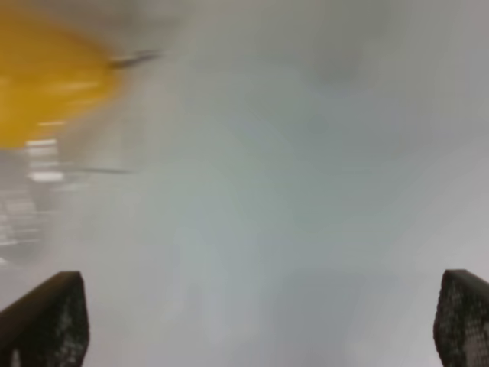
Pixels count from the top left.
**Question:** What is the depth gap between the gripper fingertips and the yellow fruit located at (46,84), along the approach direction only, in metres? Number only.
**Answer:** 0.140

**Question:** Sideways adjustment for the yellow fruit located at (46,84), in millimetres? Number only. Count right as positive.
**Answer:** -104

